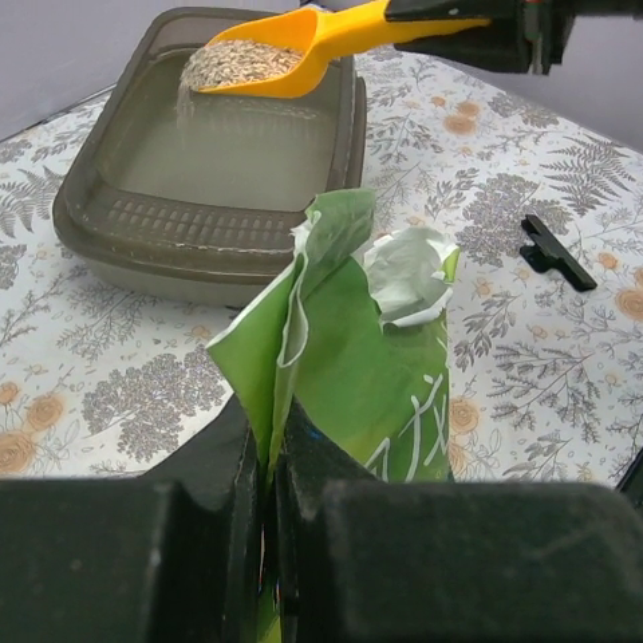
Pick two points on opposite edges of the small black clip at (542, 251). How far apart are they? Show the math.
Actual size ~ 8.9 cm
Opposite edges: (521, 227), (578, 291)
Apparent size = sqrt((578 - 521)**2 + (291 - 227)**2) = 86 px
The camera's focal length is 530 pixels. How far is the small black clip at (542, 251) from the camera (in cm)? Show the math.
Depth = focal length * actual size / apparent size = 530 * 8.9 / 86 = 54.8 cm
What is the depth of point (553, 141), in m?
0.633
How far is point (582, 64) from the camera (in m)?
0.656
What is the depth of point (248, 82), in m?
0.386
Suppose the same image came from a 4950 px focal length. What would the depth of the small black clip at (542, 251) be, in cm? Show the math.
Depth = focal length * actual size / apparent size = 4950 * 8.9 / 86 = 512.3 cm
